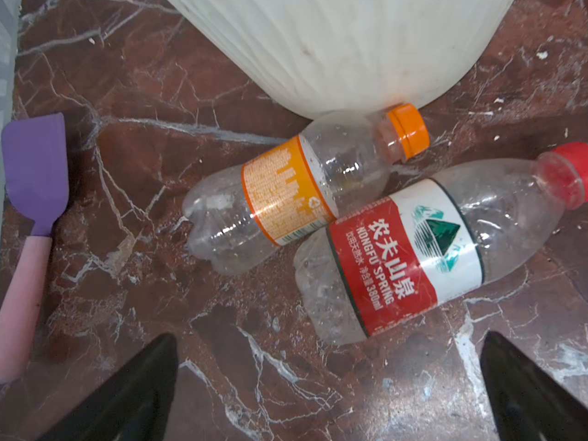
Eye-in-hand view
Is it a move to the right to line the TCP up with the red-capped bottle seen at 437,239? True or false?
True
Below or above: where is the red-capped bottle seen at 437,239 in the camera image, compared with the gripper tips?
In the camera image, the red-capped bottle seen at 437,239 is above the gripper tips.
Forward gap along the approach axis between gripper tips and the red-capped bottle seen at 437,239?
Looks like 60 mm.
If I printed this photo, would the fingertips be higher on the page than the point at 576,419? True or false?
True.
